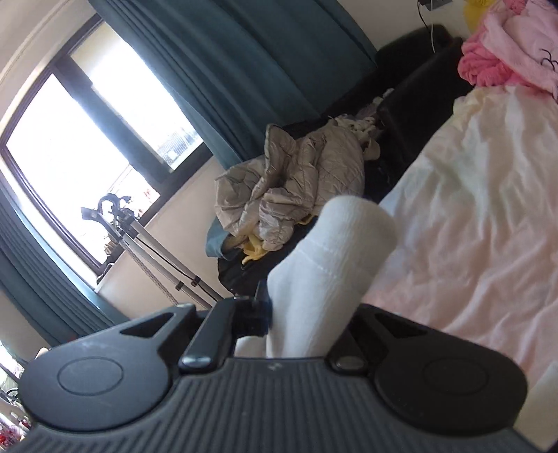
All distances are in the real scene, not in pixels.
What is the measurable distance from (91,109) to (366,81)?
1737 mm

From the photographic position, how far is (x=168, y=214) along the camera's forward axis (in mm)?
1413

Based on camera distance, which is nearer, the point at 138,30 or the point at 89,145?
the point at 138,30

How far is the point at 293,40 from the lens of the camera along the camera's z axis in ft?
4.020

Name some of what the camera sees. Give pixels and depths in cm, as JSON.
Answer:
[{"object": "bed", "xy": [471, 216], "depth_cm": 25.8}]

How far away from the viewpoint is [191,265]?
1470 mm

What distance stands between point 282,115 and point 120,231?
1.029 m

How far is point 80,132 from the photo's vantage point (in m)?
1.298

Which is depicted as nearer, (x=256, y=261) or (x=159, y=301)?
(x=256, y=261)

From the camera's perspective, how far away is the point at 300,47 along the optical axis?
124.6 centimetres

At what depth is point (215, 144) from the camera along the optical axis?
1253 mm

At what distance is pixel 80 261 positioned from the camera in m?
1.430

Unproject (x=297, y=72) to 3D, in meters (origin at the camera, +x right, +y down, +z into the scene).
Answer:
(0.138, -0.857, 1.284)

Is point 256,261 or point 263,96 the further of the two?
point 263,96

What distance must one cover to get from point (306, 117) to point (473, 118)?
3.619ft

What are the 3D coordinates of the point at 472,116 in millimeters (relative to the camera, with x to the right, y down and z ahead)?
(371, -202, 348)

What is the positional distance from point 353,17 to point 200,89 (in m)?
1.106

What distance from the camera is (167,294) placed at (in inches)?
41.05
